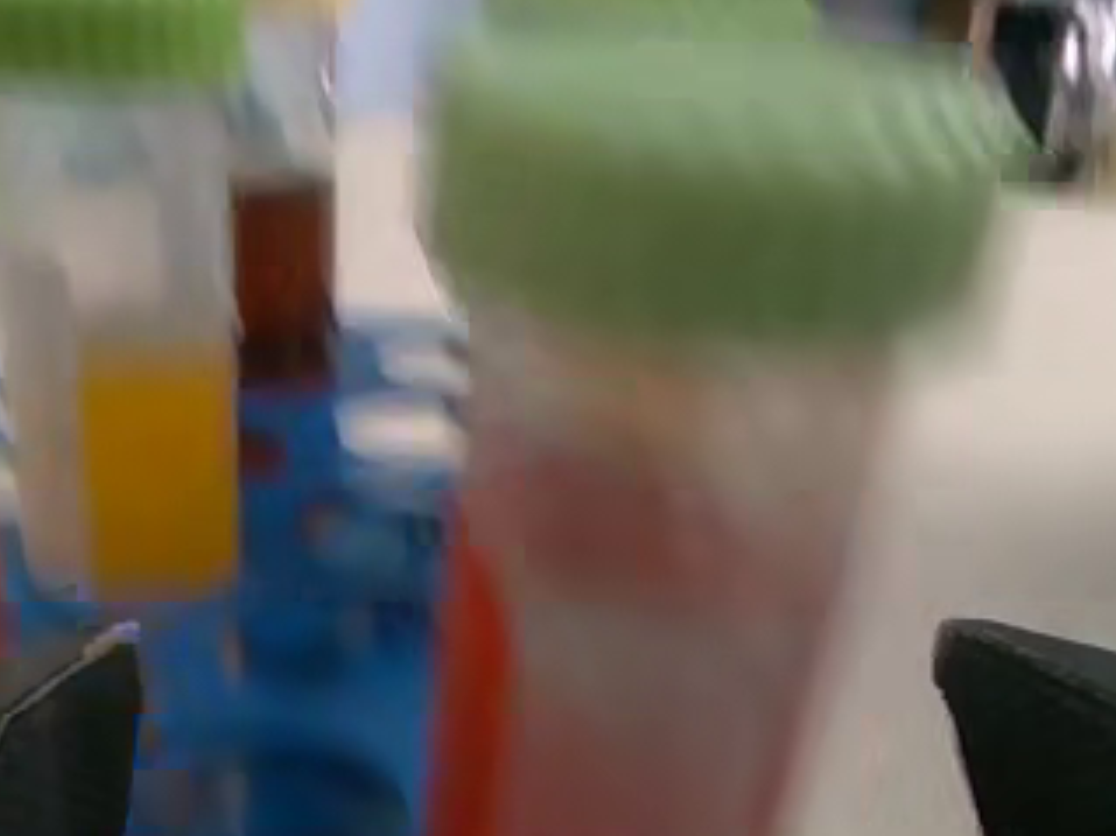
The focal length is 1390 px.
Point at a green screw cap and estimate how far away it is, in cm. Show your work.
Pixel: (627, 187)
Endpoints: (431, 185), (994, 195)
Size in the image = sqrt((994 - 431)^2 + (195 - 185)^2) = 563 px
Actual size: about 3.3 cm
Distance = focal length * actual size / size in the image = 1390 * 3.3 / 563 = 8.1 cm
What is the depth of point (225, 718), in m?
0.153
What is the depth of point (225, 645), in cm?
16.9
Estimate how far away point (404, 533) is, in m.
0.198
